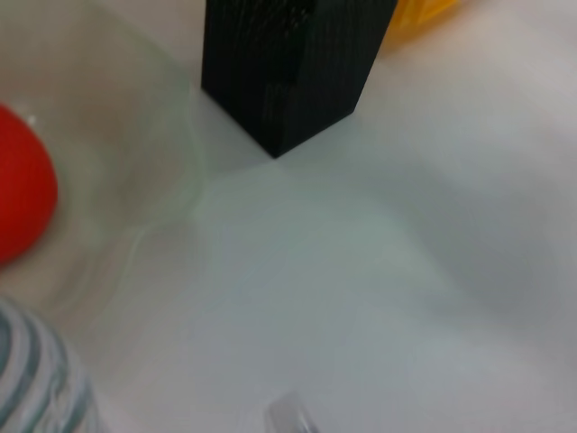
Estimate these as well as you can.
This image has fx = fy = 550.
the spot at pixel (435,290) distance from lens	292 mm
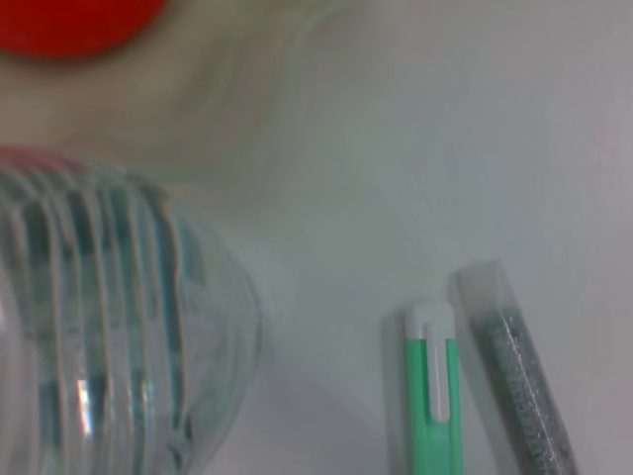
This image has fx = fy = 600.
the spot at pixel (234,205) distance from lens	205 mm
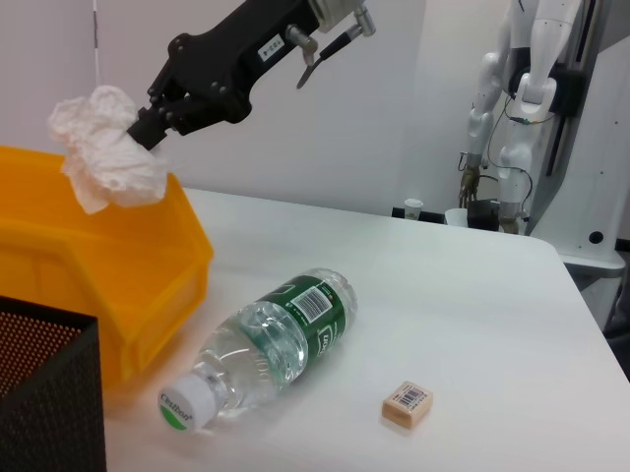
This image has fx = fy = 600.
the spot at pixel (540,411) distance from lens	423 mm
